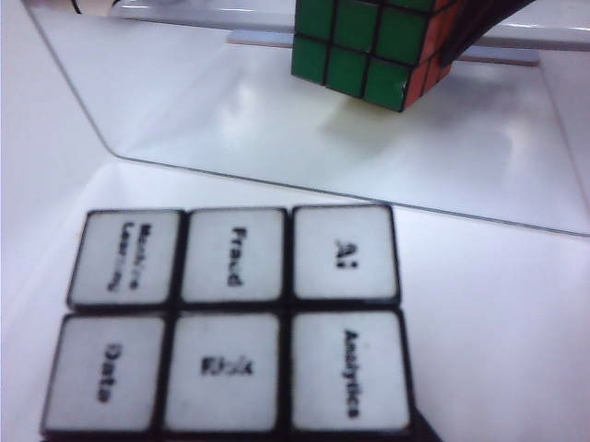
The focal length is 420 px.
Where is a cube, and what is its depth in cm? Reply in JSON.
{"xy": [373, 51], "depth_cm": 16.6}
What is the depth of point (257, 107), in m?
0.20
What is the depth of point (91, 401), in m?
0.07
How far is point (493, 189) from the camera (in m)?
0.16
